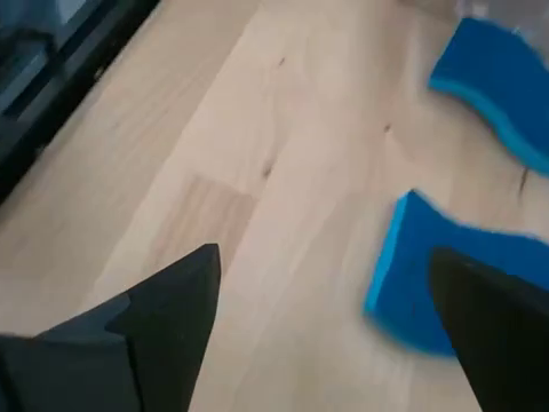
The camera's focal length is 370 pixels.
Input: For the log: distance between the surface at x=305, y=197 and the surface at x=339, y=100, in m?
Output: It's about 0.064 metres.
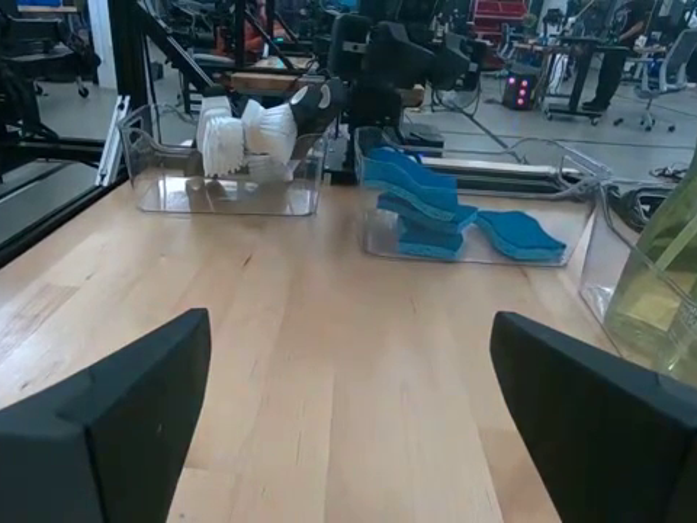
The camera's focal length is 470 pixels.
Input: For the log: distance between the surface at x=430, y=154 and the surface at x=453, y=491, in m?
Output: It's about 0.573 metres.
